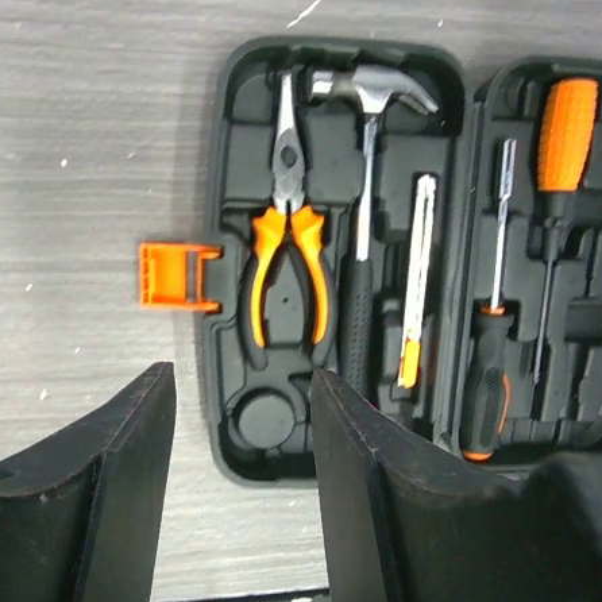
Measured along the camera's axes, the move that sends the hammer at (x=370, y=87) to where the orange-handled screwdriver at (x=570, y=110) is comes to 12.0 centimetres to the right, 0.6 centimetres down and 1.6 centimetres forward.
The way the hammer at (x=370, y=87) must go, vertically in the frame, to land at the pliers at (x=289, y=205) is down.
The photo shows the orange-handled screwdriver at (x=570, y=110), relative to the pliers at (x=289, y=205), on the right.
